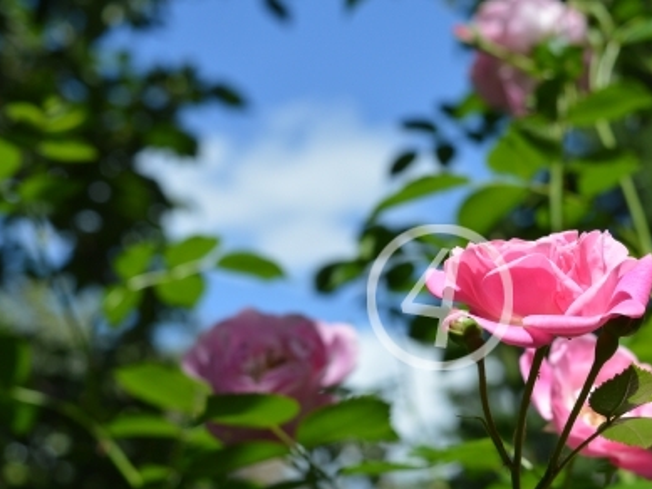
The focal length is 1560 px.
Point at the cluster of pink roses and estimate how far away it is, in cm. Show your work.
Pixel: (272, 362)
Edge pixels: (186, 370), (356, 354)
Apparent span = sqrt((356 - 186)^2 + (370 - 354)^2) = 171 px
Real span: about 7.6 cm
Distance from the camera = focal length * real span / apparent span = 1560 * 7.6 / 171 = 69.3 cm
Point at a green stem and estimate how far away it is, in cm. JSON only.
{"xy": [580, 402], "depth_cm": 41.9}
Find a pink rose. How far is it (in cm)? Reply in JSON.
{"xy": [547, 285], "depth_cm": 42.3}
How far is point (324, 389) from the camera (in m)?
0.701
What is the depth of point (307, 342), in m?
0.698
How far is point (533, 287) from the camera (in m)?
0.424
